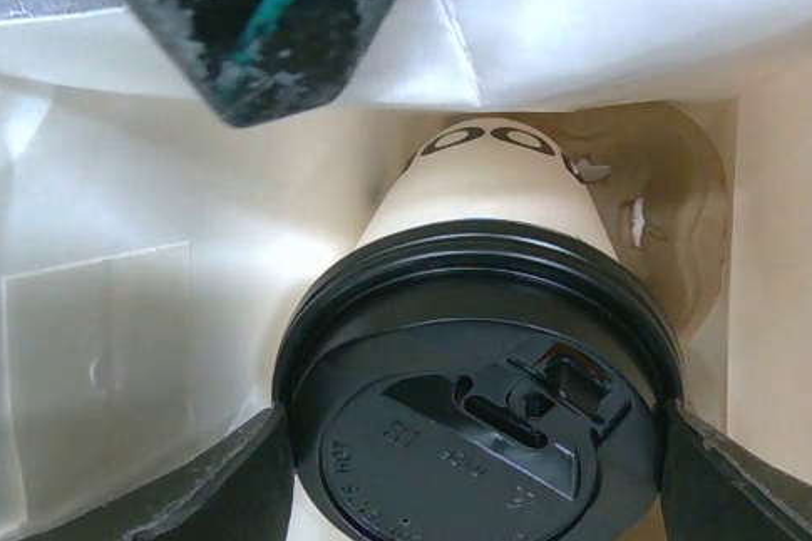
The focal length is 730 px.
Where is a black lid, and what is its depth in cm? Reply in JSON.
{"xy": [477, 369], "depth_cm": 12.4}
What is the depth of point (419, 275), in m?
0.130
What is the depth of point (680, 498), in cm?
13.1
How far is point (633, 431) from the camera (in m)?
0.131
